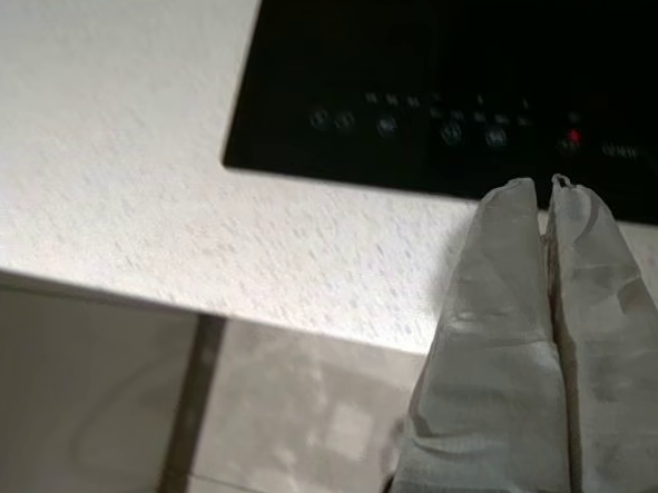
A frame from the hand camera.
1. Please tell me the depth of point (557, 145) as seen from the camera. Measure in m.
0.420 m
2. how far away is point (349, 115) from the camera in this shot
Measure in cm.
48.6 cm
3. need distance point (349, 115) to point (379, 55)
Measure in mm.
46 mm
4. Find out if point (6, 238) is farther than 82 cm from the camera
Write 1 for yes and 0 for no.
0
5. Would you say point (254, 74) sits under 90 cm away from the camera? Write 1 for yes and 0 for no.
1
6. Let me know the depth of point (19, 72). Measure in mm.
625 mm
